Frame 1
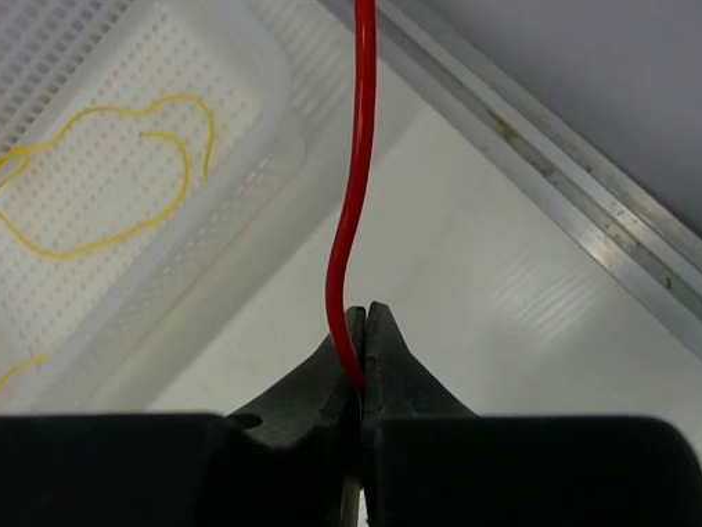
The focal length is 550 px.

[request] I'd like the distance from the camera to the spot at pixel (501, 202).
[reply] ~12.3 in
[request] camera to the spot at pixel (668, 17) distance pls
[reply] ~6.6 in
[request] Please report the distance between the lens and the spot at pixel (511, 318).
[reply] ~11.9 in
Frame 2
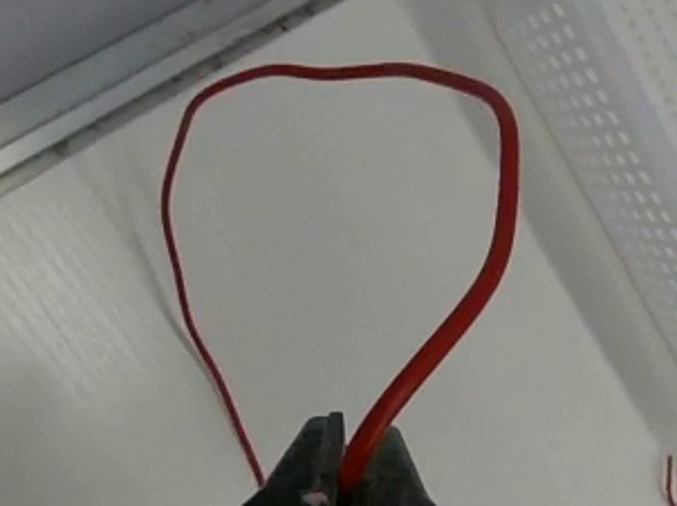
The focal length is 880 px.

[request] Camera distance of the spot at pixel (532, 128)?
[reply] ~18.0 in
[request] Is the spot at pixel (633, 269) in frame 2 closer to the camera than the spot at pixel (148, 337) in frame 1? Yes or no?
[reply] No
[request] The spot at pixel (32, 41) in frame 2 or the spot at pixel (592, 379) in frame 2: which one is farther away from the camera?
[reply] The spot at pixel (592, 379) in frame 2
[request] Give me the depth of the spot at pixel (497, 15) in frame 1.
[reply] ~11.0 in
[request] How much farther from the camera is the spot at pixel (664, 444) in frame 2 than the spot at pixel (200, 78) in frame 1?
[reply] 3.3 in
